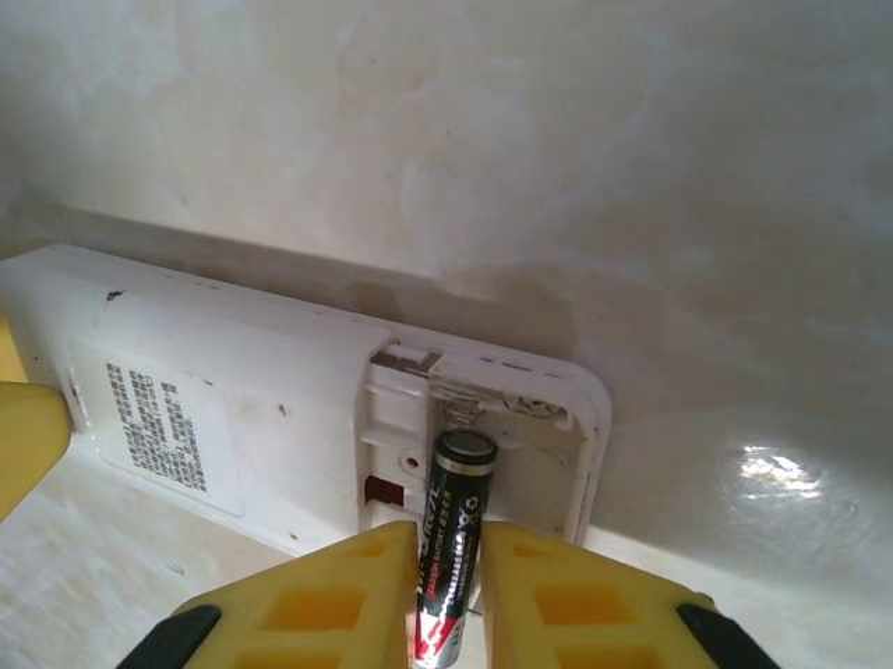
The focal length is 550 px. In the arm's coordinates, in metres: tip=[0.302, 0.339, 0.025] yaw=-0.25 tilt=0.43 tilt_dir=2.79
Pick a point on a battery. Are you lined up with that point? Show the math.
Battery: pixel (454, 535)
Spot straight below the gripper: (450, 547)
Error right in the picture ≈ 0.002 m
Error up in the picture ≈ 0.006 m
Picture right, in the arm's axes = (cos(yaw), sin(yaw)) = (cos(-0.25), sin(-0.25)) = (0.969, -0.247)
Picture up, in the arm's axes = (-sin(yaw), cos(yaw)) = (0.247, 0.969)
Move = error right · picture right + error up · picture up = 0.002 · (0.969, -0.247) + 0.006 · (0.247, 0.969) = (0.003, 0.005) m
Goal = tip + move = (0.302, 0.339) + (0.003, 0.005) = (0.305, 0.344) m
Distance to move = √(0.003² + 0.005²) = 0.006 m
Lined up (within 0.02 m)? 0.006 < 0.02, so yes
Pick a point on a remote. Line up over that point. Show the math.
Remote: pixel (239, 404)
Spot straight below the gripper: (450, 547)
Error right in the picture ≈ -0.038 m
Error up in the picture ≈ 0.021 m
Picture right, in the arm's axes = (cos(yaw), sin(yaw)) = (cos(-0.25), sin(-0.25)) = (0.969, -0.247)
Picture up, in the arm's axes = (-sin(yaw), cos(yaw)) = (0.247, 0.969)
Move = error right · picture right + error up · picture up = -0.038 · (0.969, -0.247) + 0.021 · (0.247, 0.969) = (-0.032, 0.030) m
Goal = tip + move = (0.302, 0.339) + (-0.032, 0.030) = (0.270, 0.369) m
Distance to move = √((-0.032)² + 0.030²) = 0.044 m
Lined up before moving (within 0.02 m)? 0.044 ≥ 0.02, so no
